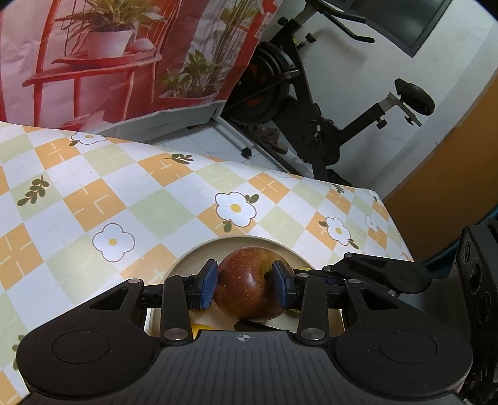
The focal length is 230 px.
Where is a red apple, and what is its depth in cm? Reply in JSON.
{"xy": [245, 288], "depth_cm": 14.5}
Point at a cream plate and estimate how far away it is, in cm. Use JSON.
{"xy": [199, 254], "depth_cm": 20.8}
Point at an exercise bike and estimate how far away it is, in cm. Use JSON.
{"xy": [314, 124], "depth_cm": 92.2}
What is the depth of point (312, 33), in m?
1.018
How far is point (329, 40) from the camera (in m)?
0.993
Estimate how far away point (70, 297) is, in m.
0.149
